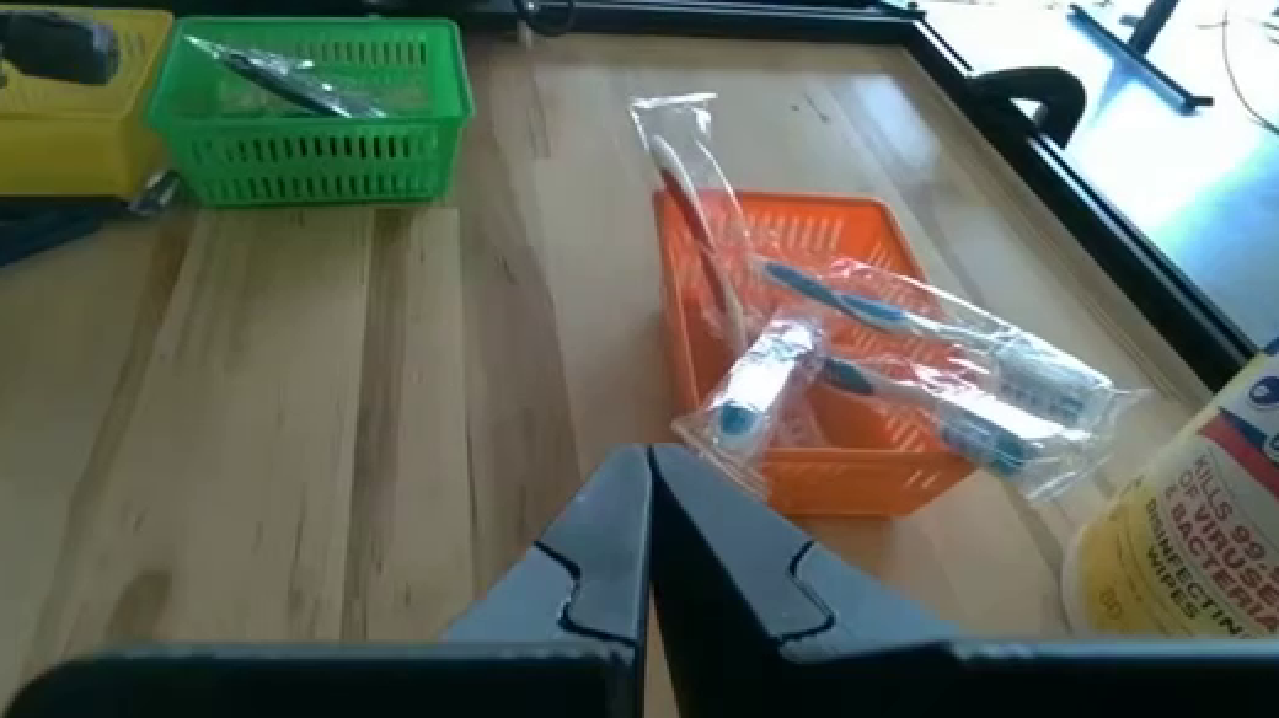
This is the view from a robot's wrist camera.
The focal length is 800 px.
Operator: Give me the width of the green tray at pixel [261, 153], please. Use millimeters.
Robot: 149
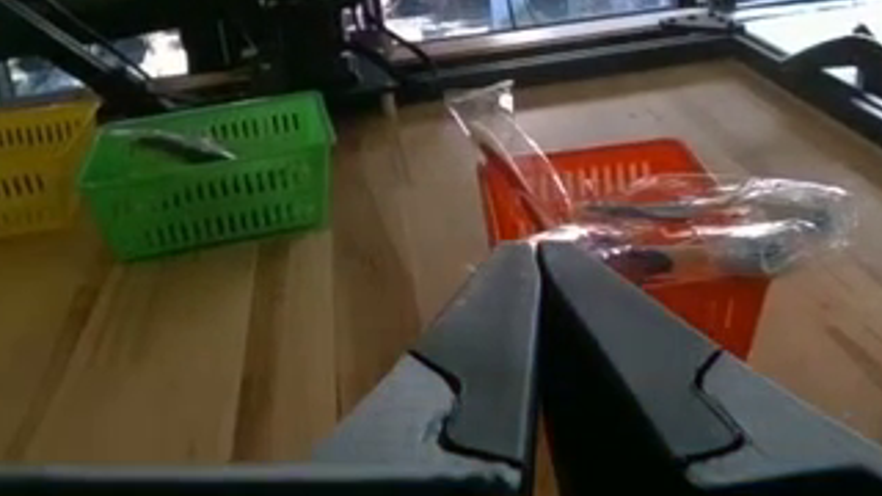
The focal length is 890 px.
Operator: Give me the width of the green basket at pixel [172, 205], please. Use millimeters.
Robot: 144
